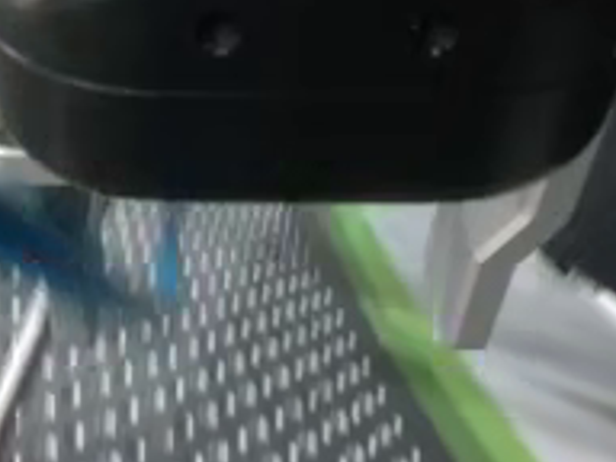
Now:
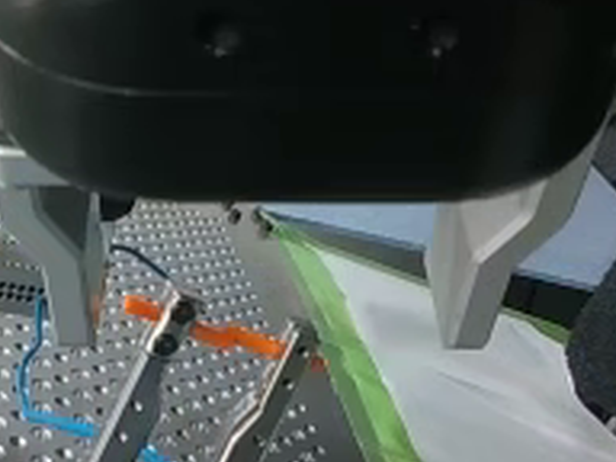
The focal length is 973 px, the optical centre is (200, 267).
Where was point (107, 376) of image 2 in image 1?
hidden
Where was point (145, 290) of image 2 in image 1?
hidden
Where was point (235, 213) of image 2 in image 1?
hidden
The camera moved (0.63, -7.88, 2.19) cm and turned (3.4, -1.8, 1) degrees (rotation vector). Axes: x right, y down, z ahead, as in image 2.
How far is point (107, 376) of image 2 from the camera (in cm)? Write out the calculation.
Same point in image 1: hidden, so can't triangulate
Depth ≈ 48.5 cm
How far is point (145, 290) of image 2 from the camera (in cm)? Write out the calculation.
Same point in image 1: hidden, so can't triangulate
Depth ≈ 60.1 cm
